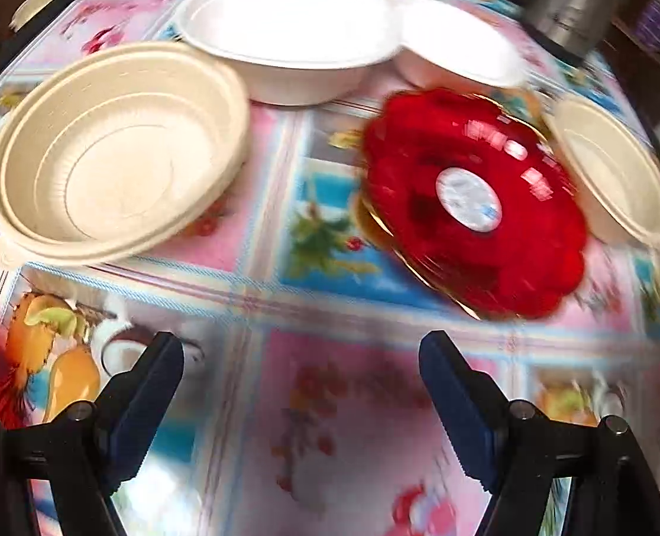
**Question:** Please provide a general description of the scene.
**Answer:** Several white and cream bowls are arranged around a shiny red dish on a brightly patterned surface. The red dish has a pale round label at its centre and appears to rest on gold-edged pieces. Two dark gripper fingers extend into view from the lower part of the image.

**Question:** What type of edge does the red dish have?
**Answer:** A scalloped, wavy edge

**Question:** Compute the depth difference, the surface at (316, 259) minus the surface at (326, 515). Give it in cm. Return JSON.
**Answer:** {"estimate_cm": 5.1}

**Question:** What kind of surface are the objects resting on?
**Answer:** The objects are resting on a surface covered with a colourful, glossy patterned covering.

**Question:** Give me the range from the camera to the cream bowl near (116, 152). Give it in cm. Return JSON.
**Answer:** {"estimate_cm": 19.7}

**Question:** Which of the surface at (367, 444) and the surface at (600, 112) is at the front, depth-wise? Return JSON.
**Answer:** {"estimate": "surface at (367, 444)"}

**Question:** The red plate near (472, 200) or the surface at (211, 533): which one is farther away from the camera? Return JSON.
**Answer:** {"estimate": "red plate near (472, 200)"}

